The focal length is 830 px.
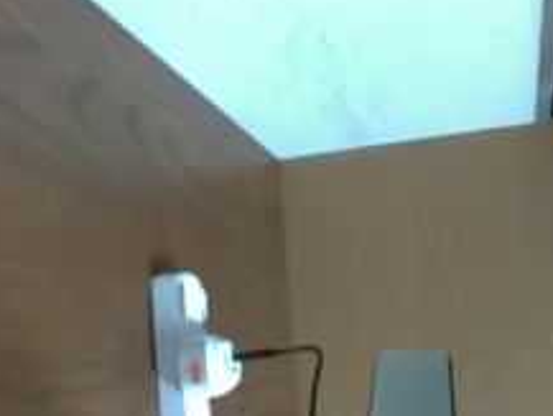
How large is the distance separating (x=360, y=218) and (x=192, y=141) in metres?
0.331

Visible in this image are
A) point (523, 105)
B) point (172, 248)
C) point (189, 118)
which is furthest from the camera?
point (523, 105)

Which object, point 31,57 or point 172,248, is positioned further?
point 172,248

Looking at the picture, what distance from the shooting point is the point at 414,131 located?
106.3 cm

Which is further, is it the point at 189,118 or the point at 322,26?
the point at 189,118

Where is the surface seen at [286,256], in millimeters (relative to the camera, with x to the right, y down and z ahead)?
(17, 68, 1148)

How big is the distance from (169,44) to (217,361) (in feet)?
0.962

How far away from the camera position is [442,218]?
42.68 inches

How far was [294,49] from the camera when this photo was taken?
798mm

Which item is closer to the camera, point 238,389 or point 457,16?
point 457,16

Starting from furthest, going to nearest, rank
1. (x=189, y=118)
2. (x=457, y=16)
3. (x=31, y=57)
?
(x=189, y=118)
(x=457, y=16)
(x=31, y=57)

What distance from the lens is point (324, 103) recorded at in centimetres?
95.0

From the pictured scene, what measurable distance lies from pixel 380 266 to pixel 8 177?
0.637m

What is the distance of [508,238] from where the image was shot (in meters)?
1.047

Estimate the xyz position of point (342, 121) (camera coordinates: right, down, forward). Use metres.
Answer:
(0.084, -0.104, 1.017)

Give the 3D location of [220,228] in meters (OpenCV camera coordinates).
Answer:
(-0.057, 0.023, 0.918)

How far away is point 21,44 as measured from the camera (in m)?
0.589

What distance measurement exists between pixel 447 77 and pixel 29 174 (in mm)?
470

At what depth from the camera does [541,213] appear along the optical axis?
1040 mm

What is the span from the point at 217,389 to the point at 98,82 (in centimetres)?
26.4

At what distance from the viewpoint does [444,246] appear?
107.5 centimetres

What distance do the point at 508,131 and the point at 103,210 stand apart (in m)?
0.610

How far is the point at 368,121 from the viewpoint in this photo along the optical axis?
3.347 ft
